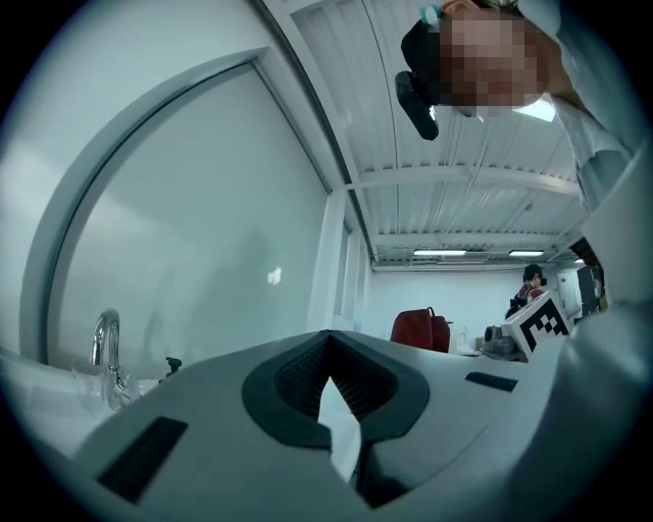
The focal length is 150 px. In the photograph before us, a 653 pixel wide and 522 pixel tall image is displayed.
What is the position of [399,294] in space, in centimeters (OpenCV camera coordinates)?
(195.0, 98.6, 392.8)

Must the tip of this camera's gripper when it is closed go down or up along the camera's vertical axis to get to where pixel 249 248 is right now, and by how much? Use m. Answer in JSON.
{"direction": "up", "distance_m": 0.109}

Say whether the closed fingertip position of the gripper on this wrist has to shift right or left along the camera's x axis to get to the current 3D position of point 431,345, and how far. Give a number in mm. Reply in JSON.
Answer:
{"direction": "right", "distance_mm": 112}

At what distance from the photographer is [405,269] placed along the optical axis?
13.249ft

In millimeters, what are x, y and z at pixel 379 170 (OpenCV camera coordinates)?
(699, -1216, 1892)

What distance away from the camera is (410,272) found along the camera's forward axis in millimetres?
4049

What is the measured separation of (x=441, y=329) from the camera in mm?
151

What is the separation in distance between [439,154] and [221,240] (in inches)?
92.74

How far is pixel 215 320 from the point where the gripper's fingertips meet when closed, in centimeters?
72.3

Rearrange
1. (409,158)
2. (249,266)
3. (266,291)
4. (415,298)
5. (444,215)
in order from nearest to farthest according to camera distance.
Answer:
(249,266) → (266,291) → (409,158) → (444,215) → (415,298)

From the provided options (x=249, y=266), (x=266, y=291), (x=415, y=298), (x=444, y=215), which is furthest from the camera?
(x=415, y=298)

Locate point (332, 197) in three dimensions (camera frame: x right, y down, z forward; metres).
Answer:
(0.048, -0.807, 1.931)

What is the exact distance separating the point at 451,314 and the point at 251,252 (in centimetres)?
463.2

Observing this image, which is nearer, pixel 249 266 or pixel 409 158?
pixel 249 266

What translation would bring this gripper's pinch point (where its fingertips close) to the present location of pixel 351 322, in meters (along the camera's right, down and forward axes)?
(0.355, 0.963, 2.181)

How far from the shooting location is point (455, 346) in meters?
2.940

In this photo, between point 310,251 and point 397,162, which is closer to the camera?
point 310,251

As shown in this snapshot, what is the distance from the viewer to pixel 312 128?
1.203 meters

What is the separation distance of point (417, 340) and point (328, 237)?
1.590 m

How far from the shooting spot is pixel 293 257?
1.178 m

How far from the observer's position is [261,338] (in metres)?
0.810

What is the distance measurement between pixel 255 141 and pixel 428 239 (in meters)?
3.480

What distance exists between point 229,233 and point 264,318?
52.9cm

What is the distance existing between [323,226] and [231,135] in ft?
4.209

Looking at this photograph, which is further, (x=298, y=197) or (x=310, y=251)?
(x=310, y=251)

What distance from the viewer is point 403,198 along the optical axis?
7.434 feet

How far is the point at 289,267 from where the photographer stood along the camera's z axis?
1.119m
